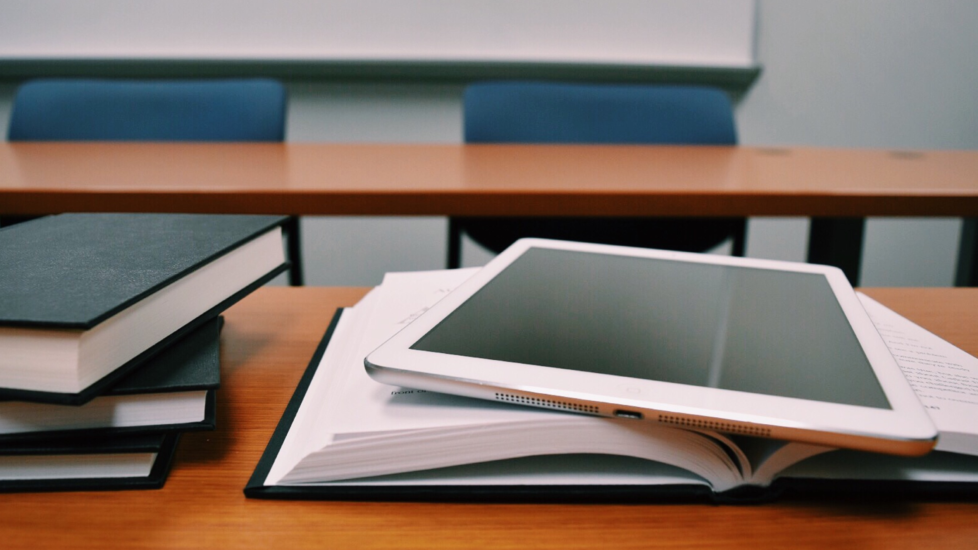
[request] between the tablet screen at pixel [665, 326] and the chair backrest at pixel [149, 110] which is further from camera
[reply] the chair backrest
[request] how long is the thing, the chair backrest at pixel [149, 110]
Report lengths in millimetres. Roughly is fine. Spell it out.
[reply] three hundred seventy-seven millimetres
